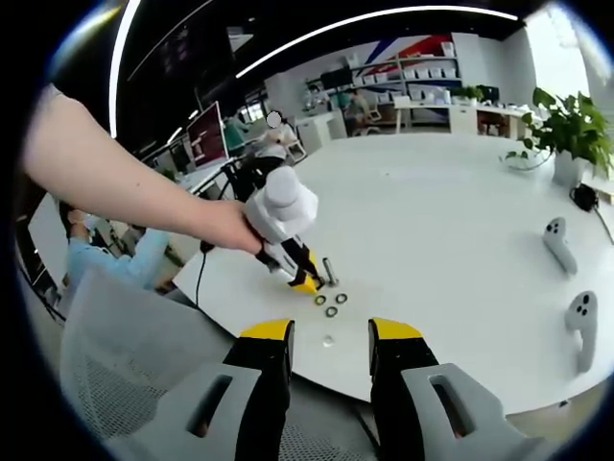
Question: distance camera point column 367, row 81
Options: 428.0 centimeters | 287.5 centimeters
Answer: 428.0 centimeters

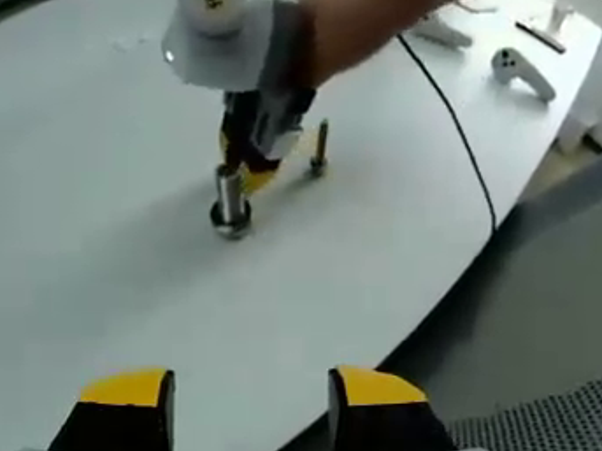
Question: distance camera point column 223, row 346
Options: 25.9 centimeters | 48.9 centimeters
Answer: 25.9 centimeters

